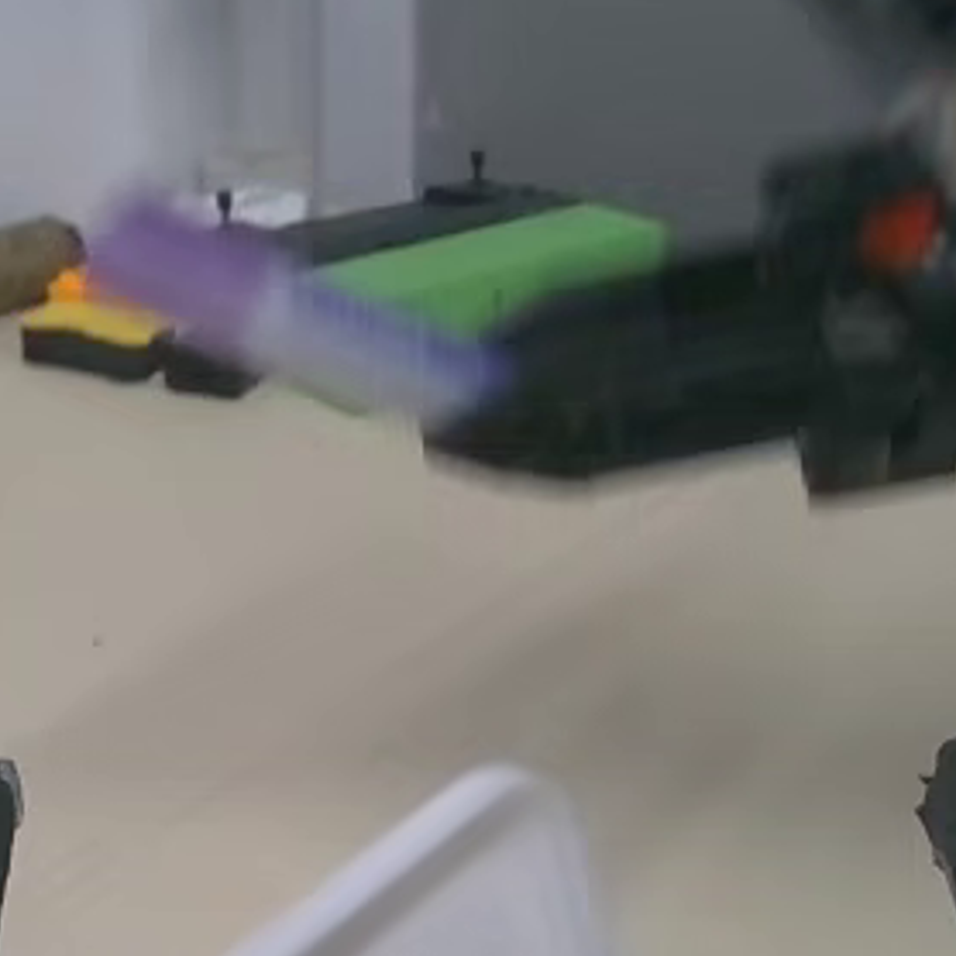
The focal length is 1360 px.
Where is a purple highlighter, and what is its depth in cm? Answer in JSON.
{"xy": [249, 304], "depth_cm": 25.2}
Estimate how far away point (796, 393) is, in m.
0.24
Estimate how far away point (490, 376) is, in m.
0.26
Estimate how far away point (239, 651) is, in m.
0.41
